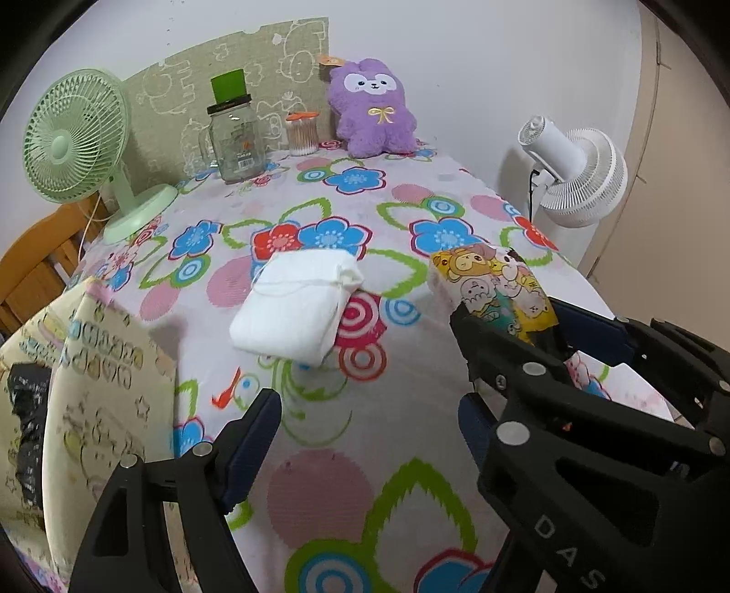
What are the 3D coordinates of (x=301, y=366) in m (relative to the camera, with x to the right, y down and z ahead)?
(-0.042, 0.030, 0.174)

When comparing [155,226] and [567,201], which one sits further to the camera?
[567,201]

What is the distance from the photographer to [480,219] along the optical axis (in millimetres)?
276

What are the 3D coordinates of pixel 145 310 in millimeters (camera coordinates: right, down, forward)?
(-218, -8, 212)

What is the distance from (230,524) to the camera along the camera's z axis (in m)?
0.11

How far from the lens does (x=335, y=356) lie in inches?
7.01

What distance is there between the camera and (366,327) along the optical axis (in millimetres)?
191

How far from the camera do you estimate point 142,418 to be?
110mm

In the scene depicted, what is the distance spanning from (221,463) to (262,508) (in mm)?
83

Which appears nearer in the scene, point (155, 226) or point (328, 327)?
point (328, 327)

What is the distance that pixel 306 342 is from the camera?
0.540 ft

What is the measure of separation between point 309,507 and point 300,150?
1.673ft

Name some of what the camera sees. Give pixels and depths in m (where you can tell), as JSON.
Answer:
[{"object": "pale yellow printed bag", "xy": [91, 388]}, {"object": "flowered tablecloth", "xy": [320, 465], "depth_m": 0.135}, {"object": "pack", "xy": [495, 288], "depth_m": 0.116}]

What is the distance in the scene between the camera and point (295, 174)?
369mm

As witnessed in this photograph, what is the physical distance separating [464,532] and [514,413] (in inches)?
3.99

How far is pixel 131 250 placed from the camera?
0.29 m

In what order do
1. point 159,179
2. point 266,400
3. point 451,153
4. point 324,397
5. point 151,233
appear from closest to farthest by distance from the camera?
point 266,400
point 324,397
point 151,233
point 159,179
point 451,153

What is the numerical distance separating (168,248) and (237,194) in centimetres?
13.2
